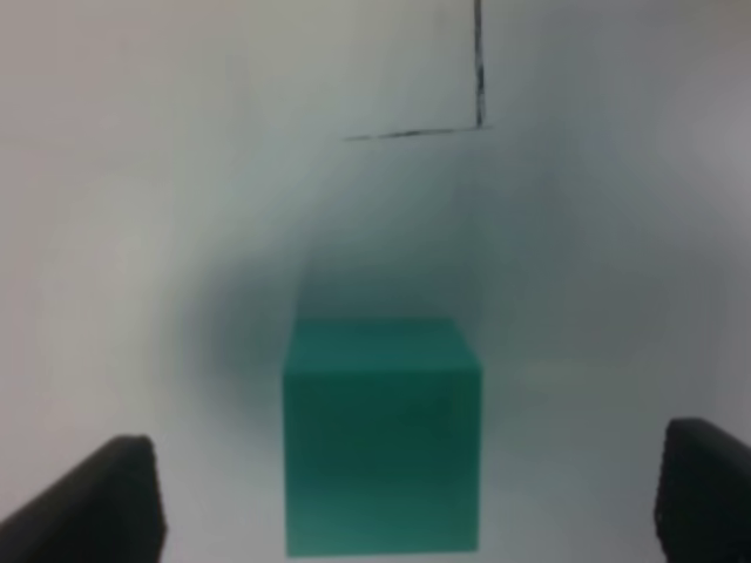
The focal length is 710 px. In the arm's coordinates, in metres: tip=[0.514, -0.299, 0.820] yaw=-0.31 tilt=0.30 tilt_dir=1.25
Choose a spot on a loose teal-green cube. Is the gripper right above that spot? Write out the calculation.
Loose teal-green cube: at (380, 434)
Where the gripper would land: (386, 426)
Gap right in the image ≈ -0.001 m
Gap up in the image ≈ -0.003 m
Image right, in the arm's axes = (cos(yaw), sin(yaw)) = (cos(-0.31), sin(-0.31)) = (0.952, -0.305)
Image up, in the arm's axes = (-sin(yaw), cos(yaw)) = (0.305, 0.952)
Move = gap right × image right + gap up × image up = -0.001 × (0.952, -0.305) + (-0.003) × (0.305, 0.952) = (-0.002, -0.003) m
New position = tip + move = (0.514, -0.299) + (-0.002, -0.003) = (0.512, -0.302) m
Distance to move = √((-0.002)² + (-0.003)²) = 0.004 m
Lined up (within 0.02 m)? 0.004 < 0.02, so yes
